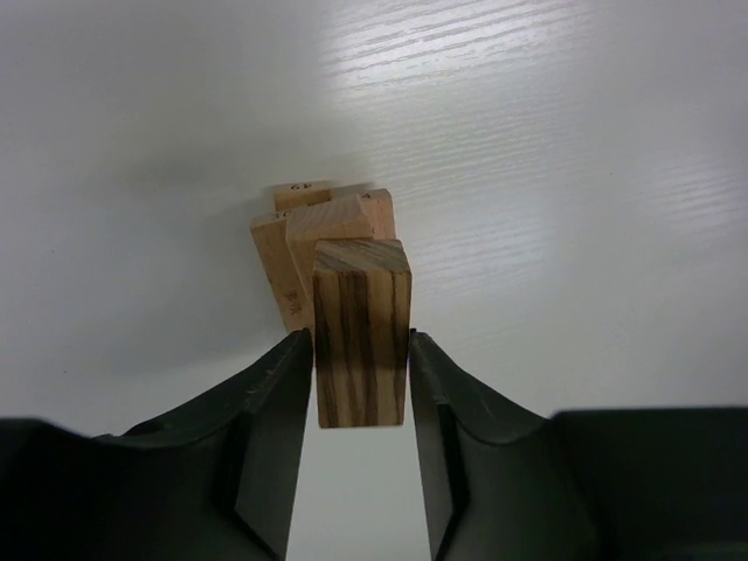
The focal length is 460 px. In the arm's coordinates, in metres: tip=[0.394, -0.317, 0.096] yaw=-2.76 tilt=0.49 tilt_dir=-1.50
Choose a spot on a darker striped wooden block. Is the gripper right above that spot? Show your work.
Darker striped wooden block: at (362, 275)
Spot straight below the gripper: (357, 337)
Offset right in the image: about 0.002 m
Offset up in the image: about 0.024 m
Image right, in the arm's axes = (cos(yaw), sin(yaw)) = (cos(-2.76), sin(-2.76)) = (-0.928, -0.372)
Image up, in the arm's axes = (-sin(yaw), cos(yaw)) = (0.372, -0.928)
Move = offset right * image right + offset up * image up = 0.002 * (-0.928, -0.372) + 0.024 * (0.372, -0.928) = (0.007, -0.023) m
Target = tip + move = (0.394, -0.317) + (0.007, -0.023) = (0.401, -0.340) m
Distance to move = sqrt(0.007^2 + (-0.023)^2) = 0.024 m
Lined up (within 0.02 m)? 0.024 >= 0.02, so no
